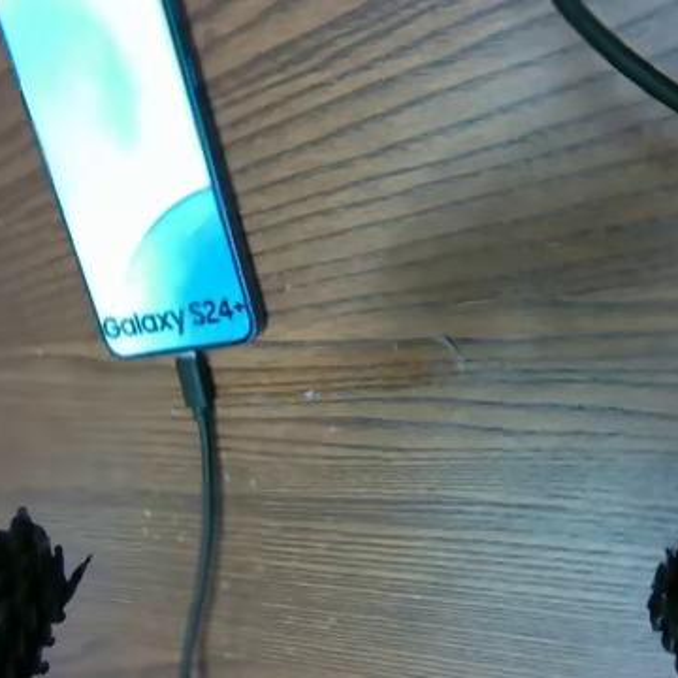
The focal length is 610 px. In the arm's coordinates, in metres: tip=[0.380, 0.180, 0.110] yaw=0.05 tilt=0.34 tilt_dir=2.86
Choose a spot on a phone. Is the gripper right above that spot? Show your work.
Phone: at (104, 59)
Going straight down, the gripper lands at: (494, 337)
Gap right in the picture ≈ -0.138 m
Gap up in the picture ≈ 0.089 m
Picture right, in the arm's axes = (cos(yaw), sin(yaw)) = (cos(0.05), sin(0.05)) = (0.999, 0.050)
Picture up, in the arm's axes = (-sin(yaw), cos(yaw)) = (-0.050, 0.999)
Move = gap right × picture right + gap up × picture up = -0.138 × (0.999, 0.050) + 0.089 × (-0.050, 0.999) = (-0.142, 0.082) m
Goal = tip + move = (0.380, 0.180) + (-0.142, 0.082) = (0.238, 0.262) m
Length of the move = √((-0.142)² + 0.082²) = 0.164 m
Lined up (within 0.02 m)? 0.164 ≥ 0.02, so no
